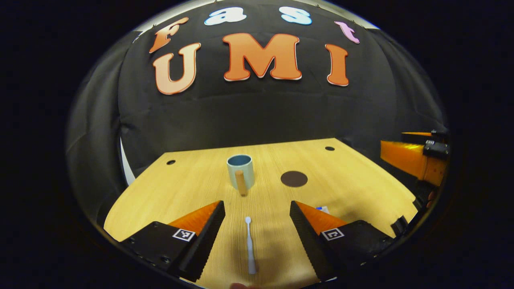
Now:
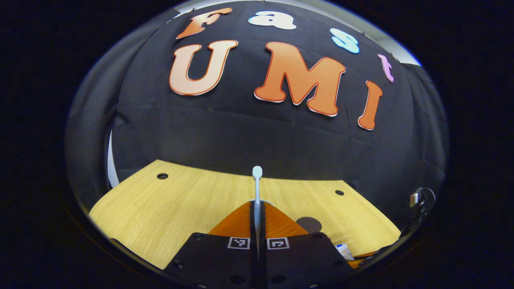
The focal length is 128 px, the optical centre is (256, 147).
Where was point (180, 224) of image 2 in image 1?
[187, 189]
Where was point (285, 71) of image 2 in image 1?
[243, 54]
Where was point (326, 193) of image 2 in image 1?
[315, 150]
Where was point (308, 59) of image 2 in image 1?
[261, 39]
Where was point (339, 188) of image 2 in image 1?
[329, 144]
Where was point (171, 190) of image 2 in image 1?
[177, 171]
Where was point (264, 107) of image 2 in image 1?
[236, 86]
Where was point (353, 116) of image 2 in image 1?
[321, 76]
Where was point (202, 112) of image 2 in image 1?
[189, 103]
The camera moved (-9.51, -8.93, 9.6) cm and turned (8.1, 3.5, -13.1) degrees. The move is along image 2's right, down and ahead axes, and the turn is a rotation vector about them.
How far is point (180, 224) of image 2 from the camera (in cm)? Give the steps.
Match in image 1: (187, 189)
Lens distortion: too large to triangulate
Estimated depth ~ 25.9 cm
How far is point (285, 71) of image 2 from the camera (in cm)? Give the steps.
Match in image 1: (243, 54)
Lens distortion: too large to triangulate
Estimated depth ~ 41.7 cm
